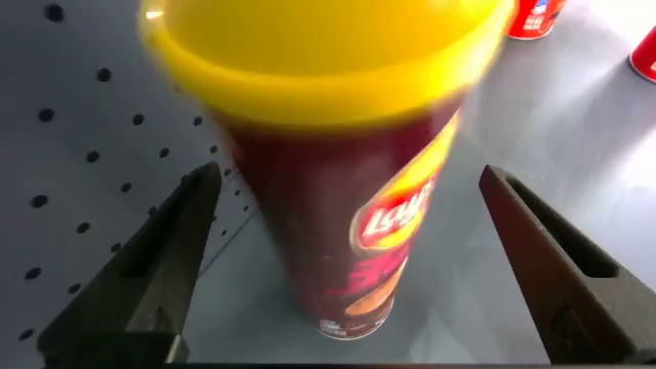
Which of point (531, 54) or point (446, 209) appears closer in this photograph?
point (446, 209)

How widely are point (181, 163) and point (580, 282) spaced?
0.659ft

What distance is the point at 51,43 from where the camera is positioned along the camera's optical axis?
13.2 centimetres

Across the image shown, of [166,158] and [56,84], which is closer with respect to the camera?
[56,84]

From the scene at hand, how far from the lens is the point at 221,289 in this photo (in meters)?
0.248

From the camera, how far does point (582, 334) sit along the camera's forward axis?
7.7cm

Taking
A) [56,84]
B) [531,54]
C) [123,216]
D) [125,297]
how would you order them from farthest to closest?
[531,54] > [123,216] > [56,84] > [125,297]

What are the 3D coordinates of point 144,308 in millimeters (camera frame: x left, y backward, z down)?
(40, -73, 25)

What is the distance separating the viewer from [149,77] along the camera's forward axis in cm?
16.7

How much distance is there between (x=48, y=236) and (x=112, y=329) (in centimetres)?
13.2

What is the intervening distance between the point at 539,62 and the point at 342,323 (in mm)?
346

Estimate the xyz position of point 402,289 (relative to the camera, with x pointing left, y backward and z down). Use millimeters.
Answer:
(-52, -235, 69)

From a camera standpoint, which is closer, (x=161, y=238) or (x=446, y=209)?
(x=161, y=238)

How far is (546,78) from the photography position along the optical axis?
0.335 meters

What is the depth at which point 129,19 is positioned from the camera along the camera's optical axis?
14.7 centimetres

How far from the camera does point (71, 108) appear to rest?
14.7cm

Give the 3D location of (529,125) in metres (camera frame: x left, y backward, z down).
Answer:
(-0.184, -0.304, -0.061)

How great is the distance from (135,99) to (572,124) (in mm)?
345

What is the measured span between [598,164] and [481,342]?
184mm

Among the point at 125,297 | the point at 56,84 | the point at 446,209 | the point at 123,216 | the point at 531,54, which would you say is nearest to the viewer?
the point at 125,297

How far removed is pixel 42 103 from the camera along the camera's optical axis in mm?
138

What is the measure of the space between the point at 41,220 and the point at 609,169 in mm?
383

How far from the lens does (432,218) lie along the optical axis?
26.2cm
